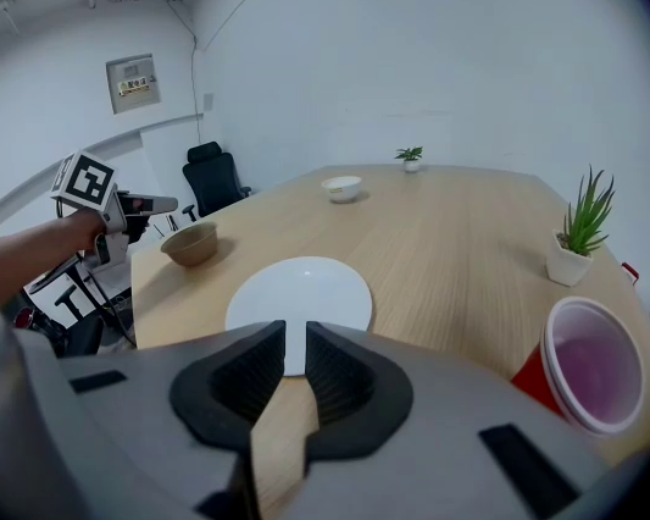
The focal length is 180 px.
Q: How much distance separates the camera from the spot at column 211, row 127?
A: Roughly 136.3 cm
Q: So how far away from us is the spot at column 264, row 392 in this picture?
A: Roughly 8.6 cm
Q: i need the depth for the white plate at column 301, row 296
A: Roughly 20.9 cm
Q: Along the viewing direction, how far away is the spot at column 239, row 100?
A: Roughly 104.5 cm
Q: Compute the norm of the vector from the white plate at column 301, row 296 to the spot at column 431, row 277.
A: Roughly 15.3 cm
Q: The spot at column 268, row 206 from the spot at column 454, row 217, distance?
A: Roughly 46.0 cm
